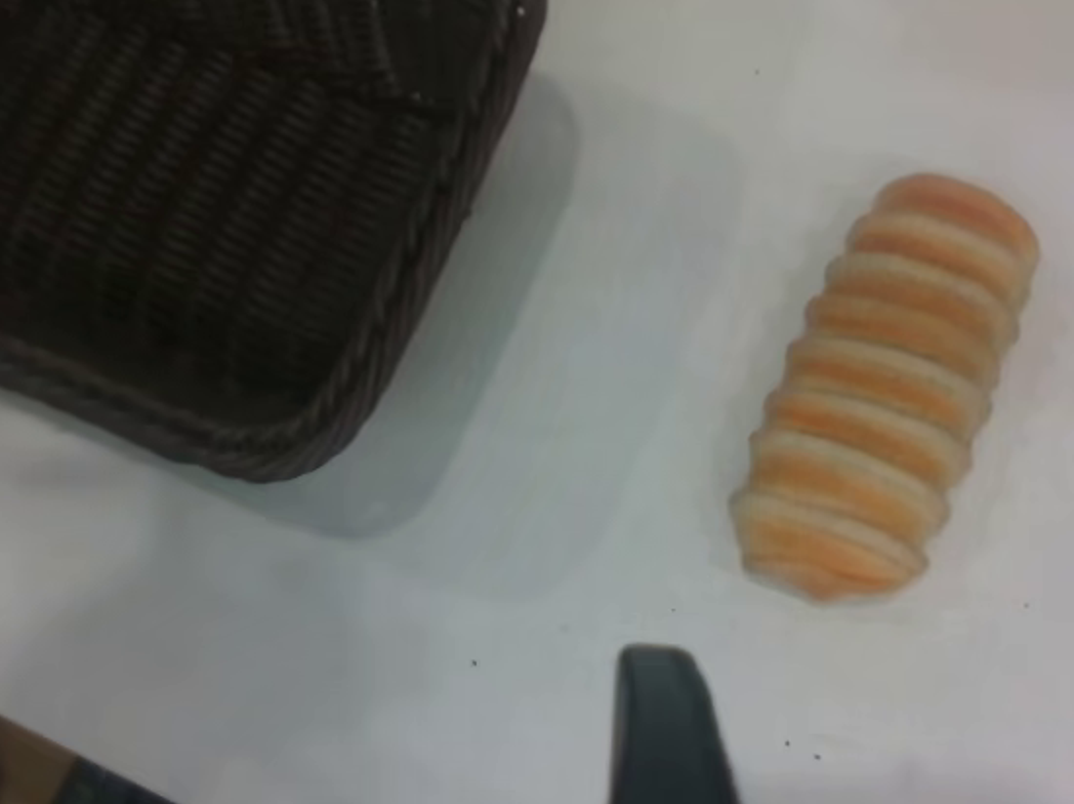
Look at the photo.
[INFO] viewer distance to the bread seen at (881, 404): 37.5 cm
[INFO] true length of the bread seen at (881, 404): 14.6 cm
[INFO] viewer distance to the basket: 48.5 cm
